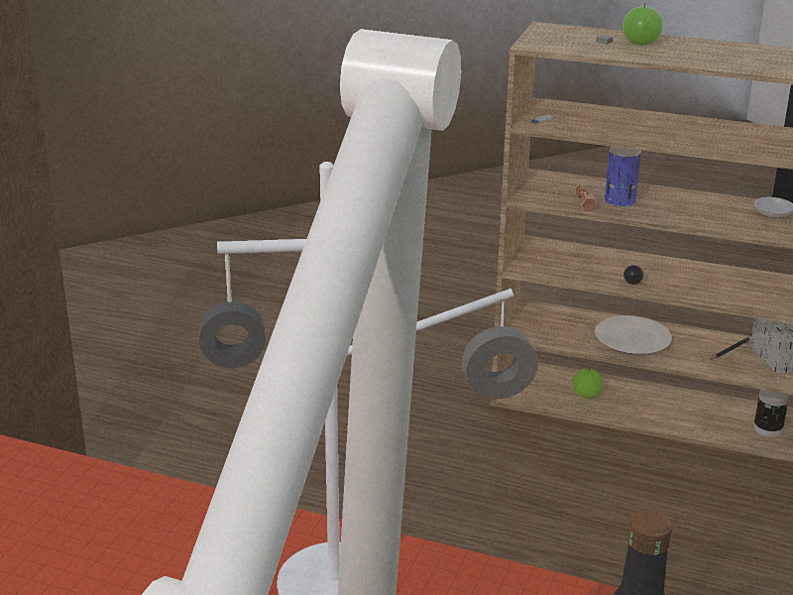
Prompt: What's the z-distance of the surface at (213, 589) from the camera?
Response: 62 cm.

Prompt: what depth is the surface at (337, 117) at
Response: 382 cm.

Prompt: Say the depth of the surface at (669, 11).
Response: 422 cm.

